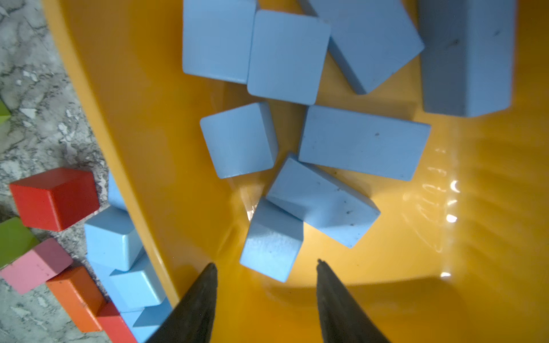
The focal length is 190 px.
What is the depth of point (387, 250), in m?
0.132
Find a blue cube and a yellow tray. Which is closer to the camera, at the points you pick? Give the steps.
Blue cube: pixel (272, 240), depth ≈ 10.6 cm
Yellow tray: pixel (119, 118), depth ≈ 6.5 cm
Depths: 6.5 < 10.6
Closer to the camera: yellow tray
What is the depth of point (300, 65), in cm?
7.8
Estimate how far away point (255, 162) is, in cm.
9.3
